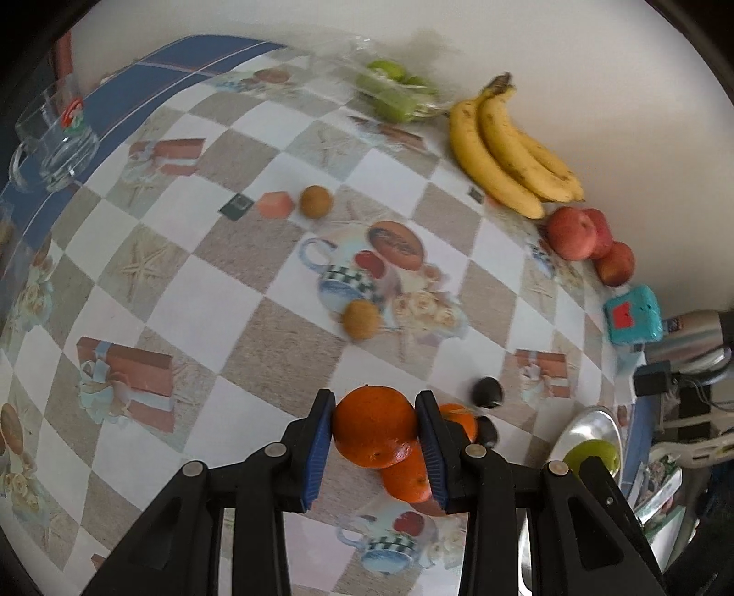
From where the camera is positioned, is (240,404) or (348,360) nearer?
(240,404)

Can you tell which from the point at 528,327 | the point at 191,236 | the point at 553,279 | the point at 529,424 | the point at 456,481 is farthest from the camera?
the point at 553,279

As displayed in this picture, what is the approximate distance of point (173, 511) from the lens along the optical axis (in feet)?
0.15

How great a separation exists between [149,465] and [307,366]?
0.440 feet

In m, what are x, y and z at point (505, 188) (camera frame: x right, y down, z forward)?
(0.151, -0.152, 0.267)

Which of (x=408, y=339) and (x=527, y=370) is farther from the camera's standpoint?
(x=527, y=370)

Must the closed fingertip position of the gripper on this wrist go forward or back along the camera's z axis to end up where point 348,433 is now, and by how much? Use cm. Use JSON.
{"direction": "back", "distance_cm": 3.3}

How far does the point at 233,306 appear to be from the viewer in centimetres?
17.1

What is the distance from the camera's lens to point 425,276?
22.5 centimetres

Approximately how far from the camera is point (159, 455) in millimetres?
128

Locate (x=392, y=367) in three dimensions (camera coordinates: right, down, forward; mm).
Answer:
(14, 31, 197)

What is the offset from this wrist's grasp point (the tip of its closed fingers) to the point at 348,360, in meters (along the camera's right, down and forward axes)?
(-0.015, -0.010, 0.058)

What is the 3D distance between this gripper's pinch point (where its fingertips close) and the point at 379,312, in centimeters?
8.5

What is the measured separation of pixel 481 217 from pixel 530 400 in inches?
7.56

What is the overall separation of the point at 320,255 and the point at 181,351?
12.0cm

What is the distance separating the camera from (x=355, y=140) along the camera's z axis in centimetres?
23.8

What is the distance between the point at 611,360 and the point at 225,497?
0.47 m

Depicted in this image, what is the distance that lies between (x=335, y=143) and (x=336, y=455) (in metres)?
0.27

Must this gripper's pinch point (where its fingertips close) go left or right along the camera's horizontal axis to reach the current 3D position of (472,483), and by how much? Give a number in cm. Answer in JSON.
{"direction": "right", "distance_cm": 2.7}

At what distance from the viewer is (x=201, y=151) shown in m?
0.18

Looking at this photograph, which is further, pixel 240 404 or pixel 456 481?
pixel 240 404

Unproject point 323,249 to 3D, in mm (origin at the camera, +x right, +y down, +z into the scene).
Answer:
(-36, -55, 202)

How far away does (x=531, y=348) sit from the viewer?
247 millimetres

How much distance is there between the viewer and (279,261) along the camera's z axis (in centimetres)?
18.9

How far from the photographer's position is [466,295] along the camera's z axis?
234 millimetres

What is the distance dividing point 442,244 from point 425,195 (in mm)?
55

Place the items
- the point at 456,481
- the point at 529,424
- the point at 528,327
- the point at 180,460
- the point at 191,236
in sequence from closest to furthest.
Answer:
the point at 456,481 < the point at 180,460 < the point at 191,236 < the point at 529,424 < the point at 528,327
